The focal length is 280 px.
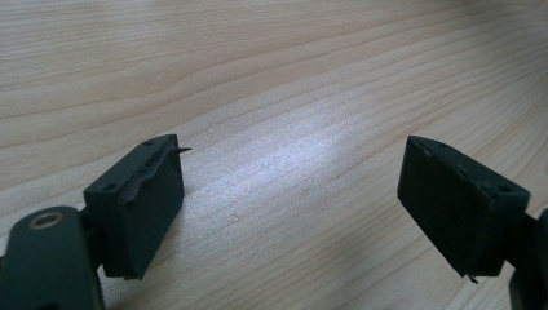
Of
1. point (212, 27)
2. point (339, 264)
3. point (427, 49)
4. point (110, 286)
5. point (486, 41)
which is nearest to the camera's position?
point (110, 286)

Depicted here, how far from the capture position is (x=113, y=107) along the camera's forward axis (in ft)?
0.380

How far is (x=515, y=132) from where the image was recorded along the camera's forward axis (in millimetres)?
176

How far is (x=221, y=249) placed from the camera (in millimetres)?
103

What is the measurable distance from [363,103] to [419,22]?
104mm

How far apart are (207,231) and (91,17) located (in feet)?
0.384

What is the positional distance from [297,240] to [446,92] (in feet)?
0.459

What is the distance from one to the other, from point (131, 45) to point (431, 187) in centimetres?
13.9

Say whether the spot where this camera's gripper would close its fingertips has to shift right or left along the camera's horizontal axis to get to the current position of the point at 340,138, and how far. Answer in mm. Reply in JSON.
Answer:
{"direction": "right", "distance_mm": 28}

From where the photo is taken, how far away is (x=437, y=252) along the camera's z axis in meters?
0.124

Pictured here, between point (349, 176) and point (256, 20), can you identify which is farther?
point (256, 20)

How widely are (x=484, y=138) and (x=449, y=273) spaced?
0.296 ft

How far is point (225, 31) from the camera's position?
15.1 centimetres

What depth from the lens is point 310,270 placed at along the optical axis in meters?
0.107

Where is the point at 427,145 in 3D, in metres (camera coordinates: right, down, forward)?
(0.048, -0.003, 0.088)

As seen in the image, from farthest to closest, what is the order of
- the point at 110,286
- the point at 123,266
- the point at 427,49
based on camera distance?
the point at 427,49 > the point at 110,286 > the point at 123,266

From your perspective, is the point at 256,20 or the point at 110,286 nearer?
the point at 110,286

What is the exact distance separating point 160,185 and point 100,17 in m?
0.107

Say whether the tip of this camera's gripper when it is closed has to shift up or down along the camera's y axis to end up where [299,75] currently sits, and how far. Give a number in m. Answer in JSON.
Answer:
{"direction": "up", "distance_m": 0.038}

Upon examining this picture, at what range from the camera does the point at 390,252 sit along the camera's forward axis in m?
0.118

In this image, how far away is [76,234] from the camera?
0.057 meters

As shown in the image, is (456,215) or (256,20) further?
(256,20)

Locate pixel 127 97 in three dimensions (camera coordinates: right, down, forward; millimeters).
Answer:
(-63, -25, 120)

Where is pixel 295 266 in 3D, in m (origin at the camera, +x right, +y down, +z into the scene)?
(0.008, 0.042, 0.106)

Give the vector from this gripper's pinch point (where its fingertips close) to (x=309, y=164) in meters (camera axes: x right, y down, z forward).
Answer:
(0.011, 0.009, 0.020)

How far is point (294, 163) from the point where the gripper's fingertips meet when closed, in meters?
0.020

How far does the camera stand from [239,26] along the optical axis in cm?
15.5
